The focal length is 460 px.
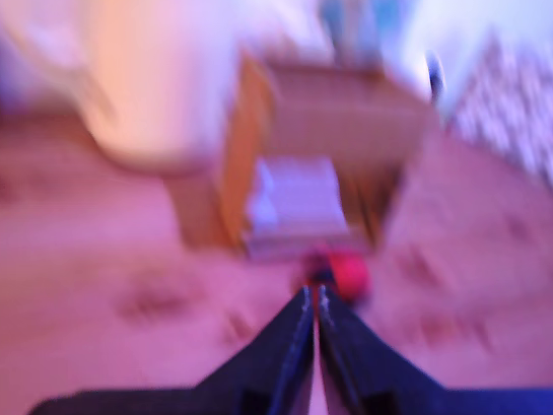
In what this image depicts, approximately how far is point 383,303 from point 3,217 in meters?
0.29

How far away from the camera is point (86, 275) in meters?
0.33

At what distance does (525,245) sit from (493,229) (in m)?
0.03

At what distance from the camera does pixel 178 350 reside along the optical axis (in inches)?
11.54

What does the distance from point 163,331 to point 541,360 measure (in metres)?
0.28

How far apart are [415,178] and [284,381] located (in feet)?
1.52

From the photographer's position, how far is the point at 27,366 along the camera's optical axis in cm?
26.8

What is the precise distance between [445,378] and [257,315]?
136mm

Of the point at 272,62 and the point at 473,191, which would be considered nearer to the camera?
the point at 272,62

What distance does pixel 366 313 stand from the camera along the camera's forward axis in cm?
34.5

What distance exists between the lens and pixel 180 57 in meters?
0.40

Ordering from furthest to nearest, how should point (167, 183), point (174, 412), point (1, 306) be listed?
point (167, 183) > point (1, 306) > point (174, 412)

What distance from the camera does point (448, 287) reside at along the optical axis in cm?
38.3

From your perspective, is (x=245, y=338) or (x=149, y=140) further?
(x=149, y=140)

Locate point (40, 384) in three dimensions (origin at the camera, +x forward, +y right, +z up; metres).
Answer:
(0.262, -0.131, -0.098)

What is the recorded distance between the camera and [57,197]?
1.258 ft

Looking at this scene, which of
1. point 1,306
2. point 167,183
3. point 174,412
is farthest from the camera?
point 167,183

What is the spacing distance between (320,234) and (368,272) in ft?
0.17

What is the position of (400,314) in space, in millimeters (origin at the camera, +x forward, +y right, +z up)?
(350, 95, -82)

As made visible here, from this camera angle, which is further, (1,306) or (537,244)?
(537,244)

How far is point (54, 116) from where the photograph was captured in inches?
18.74

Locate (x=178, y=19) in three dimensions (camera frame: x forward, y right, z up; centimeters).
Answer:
(38.4, -8.2, 15.6)

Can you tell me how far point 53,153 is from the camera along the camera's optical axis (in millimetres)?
428
